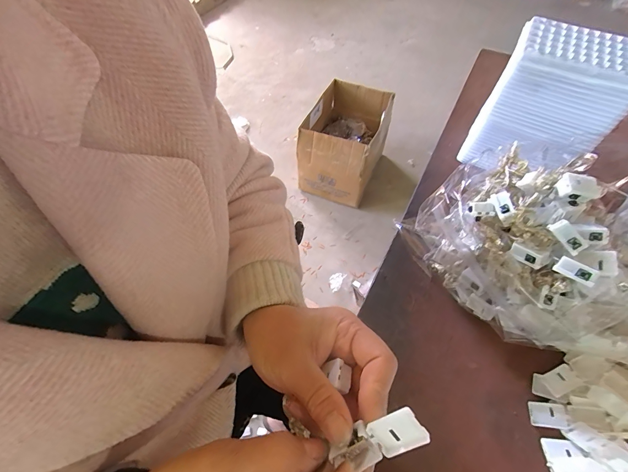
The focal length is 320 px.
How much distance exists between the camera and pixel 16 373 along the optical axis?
0.143 m

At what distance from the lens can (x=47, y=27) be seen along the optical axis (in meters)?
0.166

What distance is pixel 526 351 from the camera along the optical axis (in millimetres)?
330

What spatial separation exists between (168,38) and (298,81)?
1775 mm

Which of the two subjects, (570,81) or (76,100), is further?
(570,81)

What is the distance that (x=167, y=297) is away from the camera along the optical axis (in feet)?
0.726

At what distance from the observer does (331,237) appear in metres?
1.224

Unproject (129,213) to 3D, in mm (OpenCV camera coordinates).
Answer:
(-110, -14, 192)

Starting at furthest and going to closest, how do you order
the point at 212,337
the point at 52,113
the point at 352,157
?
the point at 352,157 → the point at 212,337 → the point at 52,113

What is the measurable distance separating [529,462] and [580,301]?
0.479ft

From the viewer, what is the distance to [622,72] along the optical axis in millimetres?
329

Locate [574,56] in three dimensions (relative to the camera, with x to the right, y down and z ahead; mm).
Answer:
(278, -191, 344)

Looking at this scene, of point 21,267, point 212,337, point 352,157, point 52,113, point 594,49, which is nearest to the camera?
point 52,113

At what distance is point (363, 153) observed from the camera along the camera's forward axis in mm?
1136

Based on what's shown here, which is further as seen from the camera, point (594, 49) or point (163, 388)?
point (594, 49)

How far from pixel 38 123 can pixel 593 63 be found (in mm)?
474

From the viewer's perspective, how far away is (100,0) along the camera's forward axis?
0.180 meters

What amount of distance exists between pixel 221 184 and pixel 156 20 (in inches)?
4.32

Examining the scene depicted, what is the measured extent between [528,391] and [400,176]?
125.9 centimetres

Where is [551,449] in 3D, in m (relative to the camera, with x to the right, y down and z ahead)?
(0.200, 0.179, 0.272)

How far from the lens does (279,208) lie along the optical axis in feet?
1.110

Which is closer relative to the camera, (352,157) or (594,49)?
(594,49)

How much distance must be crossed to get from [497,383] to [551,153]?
289 millimetres
